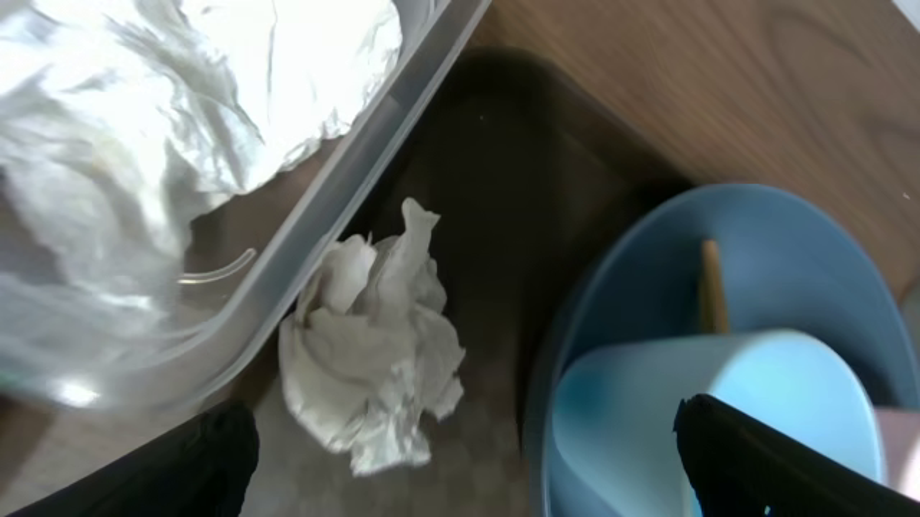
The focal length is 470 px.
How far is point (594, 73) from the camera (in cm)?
22.6
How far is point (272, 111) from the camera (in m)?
0.148
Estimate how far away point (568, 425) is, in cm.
17.6
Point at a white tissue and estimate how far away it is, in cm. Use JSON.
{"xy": [368, 345], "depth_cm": 14.1}
